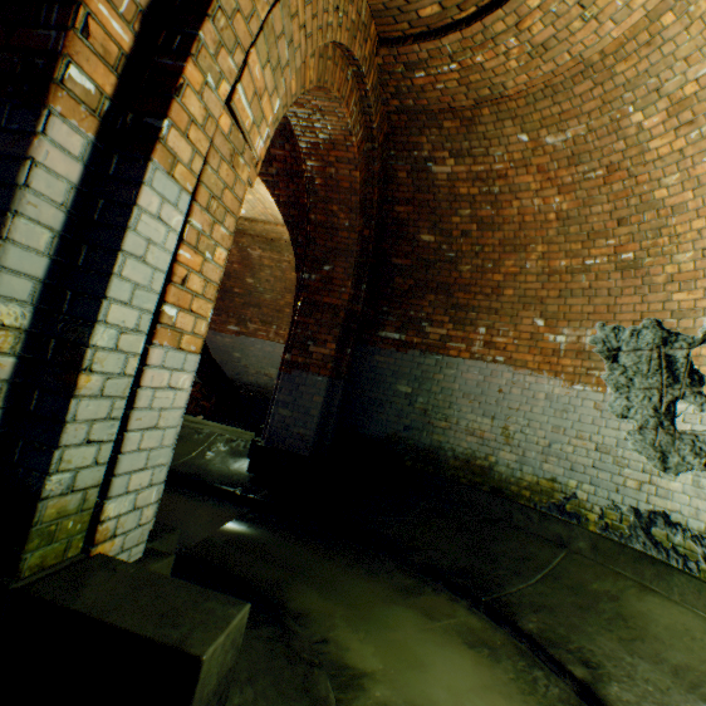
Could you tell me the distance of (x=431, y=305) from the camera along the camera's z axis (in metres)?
5.86

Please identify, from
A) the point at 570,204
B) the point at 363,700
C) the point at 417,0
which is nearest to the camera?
the point at 363,700

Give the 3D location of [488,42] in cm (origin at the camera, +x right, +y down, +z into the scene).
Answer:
(116, -267, 337)

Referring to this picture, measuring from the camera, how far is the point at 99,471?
66.0 inches

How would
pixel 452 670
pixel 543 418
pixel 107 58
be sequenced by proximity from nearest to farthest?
pixel 107 58
pixel 452 670
pixel 543 418

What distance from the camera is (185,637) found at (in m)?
1.32

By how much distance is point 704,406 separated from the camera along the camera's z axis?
3.58 metres

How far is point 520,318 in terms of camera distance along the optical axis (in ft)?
17.2

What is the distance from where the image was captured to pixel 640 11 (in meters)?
2.82

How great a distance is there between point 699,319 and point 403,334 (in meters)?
3.40

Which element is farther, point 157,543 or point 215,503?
point 215,503

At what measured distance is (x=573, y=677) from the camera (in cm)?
263

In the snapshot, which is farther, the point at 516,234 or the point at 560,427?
the point at 516,234

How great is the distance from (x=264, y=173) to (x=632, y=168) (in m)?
4.62

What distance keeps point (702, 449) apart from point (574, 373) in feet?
4.67

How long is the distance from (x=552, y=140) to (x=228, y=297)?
9752mm

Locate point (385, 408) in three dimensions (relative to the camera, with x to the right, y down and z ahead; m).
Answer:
(0.49, 0.82, 5.94)

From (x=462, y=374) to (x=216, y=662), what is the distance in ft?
15.5

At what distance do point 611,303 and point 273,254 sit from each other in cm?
841

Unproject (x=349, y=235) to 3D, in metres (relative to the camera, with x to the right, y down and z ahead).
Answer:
(-0.03, -1.58, 5.37)

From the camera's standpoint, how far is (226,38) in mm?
1711

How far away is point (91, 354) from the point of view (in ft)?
4.91

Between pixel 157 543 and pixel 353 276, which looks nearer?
pixel 157 543
